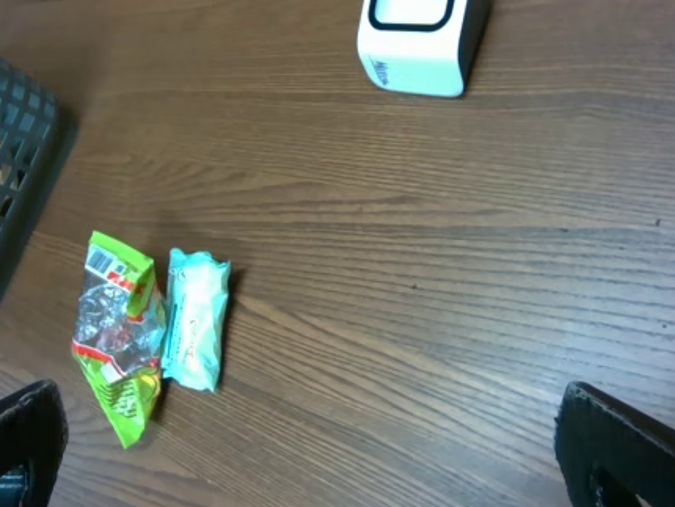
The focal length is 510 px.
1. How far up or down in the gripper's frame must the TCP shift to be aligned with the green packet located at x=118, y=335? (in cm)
down: 21.5 cm
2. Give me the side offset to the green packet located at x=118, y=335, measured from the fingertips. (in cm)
left: 17.5 cm
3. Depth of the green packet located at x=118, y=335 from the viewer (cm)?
46.3 cm
